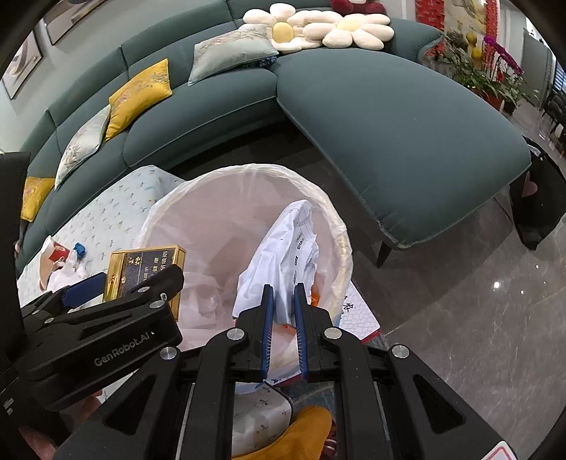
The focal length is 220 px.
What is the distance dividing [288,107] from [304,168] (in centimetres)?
31.7

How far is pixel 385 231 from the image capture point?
0.376 meters

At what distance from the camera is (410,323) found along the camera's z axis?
53.8cm

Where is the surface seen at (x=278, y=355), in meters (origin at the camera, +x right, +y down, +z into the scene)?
(-0.004, 0.090, 0.152)

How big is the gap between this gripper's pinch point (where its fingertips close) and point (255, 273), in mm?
27

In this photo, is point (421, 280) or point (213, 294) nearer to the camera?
point (213, 294)

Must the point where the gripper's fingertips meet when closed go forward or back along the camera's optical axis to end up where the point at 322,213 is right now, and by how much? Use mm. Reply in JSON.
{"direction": "forward", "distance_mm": 96}

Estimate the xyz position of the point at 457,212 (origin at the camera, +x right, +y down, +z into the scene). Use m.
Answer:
(0.340, -0.051, 0.331)

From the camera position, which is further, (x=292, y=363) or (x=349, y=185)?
(x=349, y=185)

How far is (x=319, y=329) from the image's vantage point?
0.082 m

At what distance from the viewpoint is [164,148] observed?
0.725 meters

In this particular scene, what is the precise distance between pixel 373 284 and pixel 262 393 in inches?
18.99

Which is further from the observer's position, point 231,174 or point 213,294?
point 213,294

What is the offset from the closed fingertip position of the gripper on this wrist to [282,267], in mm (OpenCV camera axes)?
(-3, -18, 10)

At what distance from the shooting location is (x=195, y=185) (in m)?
0.270

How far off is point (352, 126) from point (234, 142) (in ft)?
2.814

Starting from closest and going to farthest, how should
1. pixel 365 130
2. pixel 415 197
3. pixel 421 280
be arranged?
1. pixel 415 197
2. pixel 365 130
3. pixel 421 280

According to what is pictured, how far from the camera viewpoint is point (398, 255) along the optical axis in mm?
653

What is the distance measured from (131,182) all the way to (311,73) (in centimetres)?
64.5

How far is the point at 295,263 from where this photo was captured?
0.152 metres

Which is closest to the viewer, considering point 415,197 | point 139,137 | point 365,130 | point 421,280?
point 415,197

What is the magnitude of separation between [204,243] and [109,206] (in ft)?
0.851

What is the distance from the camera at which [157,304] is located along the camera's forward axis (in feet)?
0.258

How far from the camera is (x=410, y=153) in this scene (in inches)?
13.92

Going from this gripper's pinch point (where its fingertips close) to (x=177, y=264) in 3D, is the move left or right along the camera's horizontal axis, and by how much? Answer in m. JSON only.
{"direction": "left", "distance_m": 0.078}

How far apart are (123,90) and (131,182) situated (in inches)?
36.41

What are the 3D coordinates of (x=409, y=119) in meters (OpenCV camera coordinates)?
(0.284, -0.270, 0.387)
